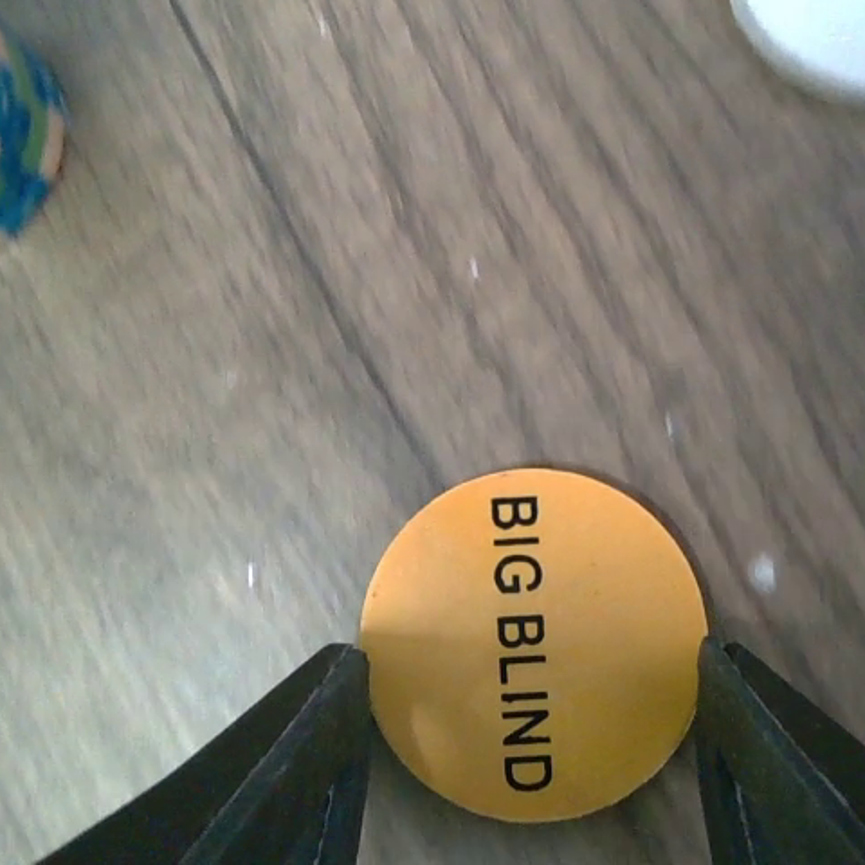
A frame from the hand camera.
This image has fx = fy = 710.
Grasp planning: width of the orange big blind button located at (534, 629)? 4.4 cm
